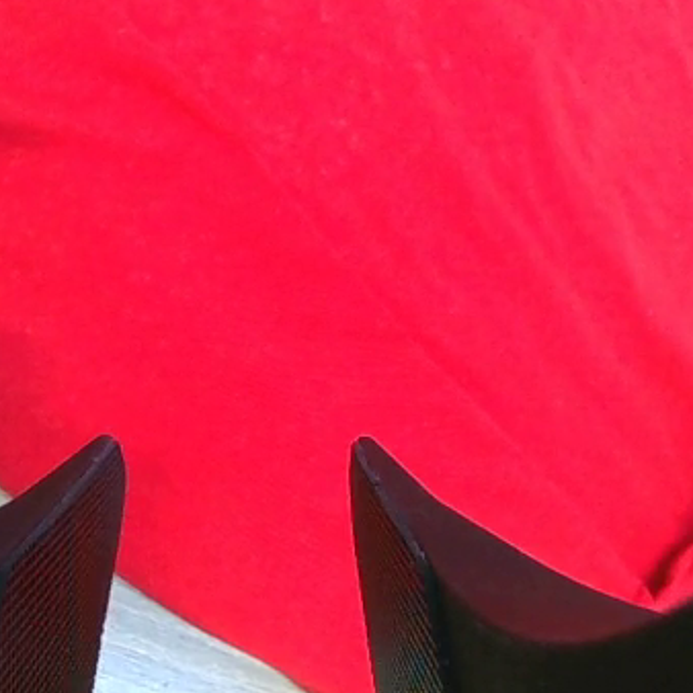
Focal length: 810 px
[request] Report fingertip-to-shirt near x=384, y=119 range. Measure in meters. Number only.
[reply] 0.149
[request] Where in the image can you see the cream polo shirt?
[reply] not in the image
